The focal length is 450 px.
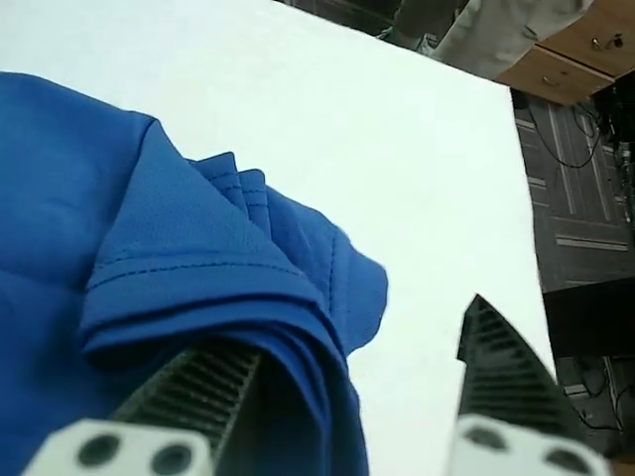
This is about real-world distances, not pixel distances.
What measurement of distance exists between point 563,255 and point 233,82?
168.6 cm

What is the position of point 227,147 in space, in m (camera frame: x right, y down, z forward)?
(-0.057, -0.052, 0.258)

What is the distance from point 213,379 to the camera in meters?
0.094

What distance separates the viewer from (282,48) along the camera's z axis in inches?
11.63

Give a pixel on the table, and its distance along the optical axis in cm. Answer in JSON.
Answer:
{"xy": [417, 169], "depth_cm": 32.7}

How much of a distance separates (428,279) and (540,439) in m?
0.230

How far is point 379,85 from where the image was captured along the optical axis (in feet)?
1.082

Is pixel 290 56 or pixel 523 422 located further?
pixel 290 56

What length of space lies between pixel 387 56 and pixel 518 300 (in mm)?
212

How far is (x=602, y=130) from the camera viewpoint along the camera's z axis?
2.031 m

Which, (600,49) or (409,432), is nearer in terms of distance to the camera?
(409,432)

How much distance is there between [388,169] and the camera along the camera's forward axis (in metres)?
0.313

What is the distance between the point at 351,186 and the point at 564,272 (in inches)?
63.09

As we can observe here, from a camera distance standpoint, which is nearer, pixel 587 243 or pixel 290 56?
pixel 290 56

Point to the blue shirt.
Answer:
[149, 248]

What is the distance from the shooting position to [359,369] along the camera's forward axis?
26.0cm

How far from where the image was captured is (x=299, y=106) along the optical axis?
29.0cm

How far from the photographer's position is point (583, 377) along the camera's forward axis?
4.999ft

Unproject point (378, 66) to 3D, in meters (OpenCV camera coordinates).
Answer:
(0.038, -0.128, 0.335)
